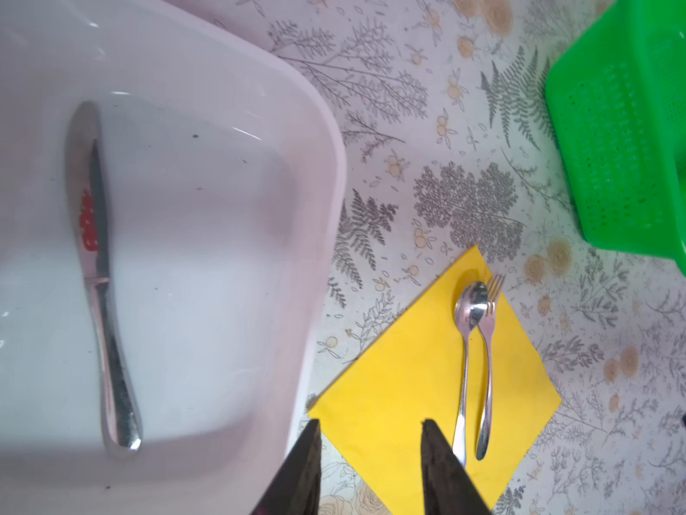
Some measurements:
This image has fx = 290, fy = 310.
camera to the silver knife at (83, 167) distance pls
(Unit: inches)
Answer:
Approximately 6.5 inches.
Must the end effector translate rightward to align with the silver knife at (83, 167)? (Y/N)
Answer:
N.
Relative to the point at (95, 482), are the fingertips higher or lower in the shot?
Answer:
Higher.
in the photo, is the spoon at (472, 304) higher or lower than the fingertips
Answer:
Higher.
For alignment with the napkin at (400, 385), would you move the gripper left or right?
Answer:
Right.
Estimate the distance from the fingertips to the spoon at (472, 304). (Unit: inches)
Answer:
Approximately 7.1 inches.
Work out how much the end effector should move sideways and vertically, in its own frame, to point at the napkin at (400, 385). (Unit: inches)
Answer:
Right 1.0 inches, then down 4.0 inches.
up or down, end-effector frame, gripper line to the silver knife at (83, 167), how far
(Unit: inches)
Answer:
Up 2.5 inches.
